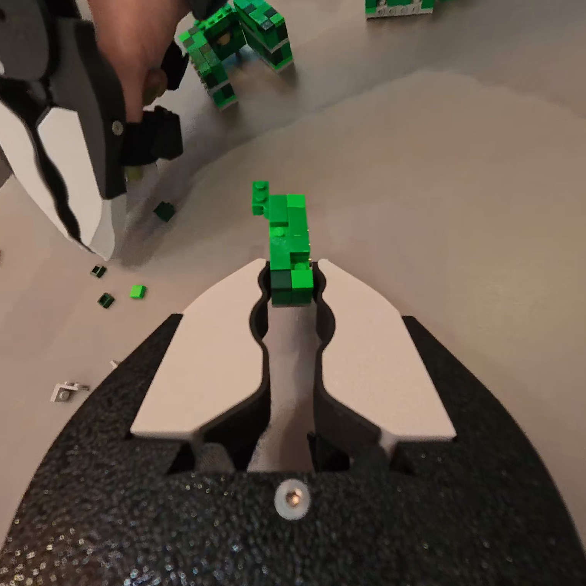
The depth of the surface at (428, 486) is five centimetres.
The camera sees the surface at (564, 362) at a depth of thirteen centimetres.
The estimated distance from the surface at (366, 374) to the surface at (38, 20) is seventeen centimetres.
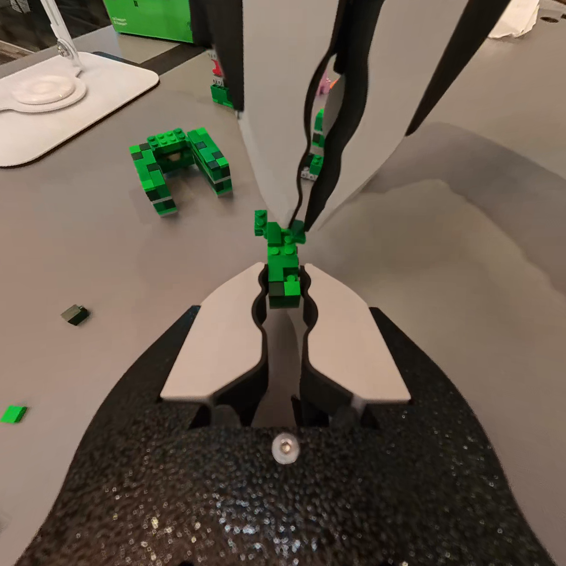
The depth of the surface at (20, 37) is one hundred eighty-nine centimetres.
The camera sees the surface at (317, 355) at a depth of seven centimetres.
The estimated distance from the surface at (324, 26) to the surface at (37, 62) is fifty centimetres.
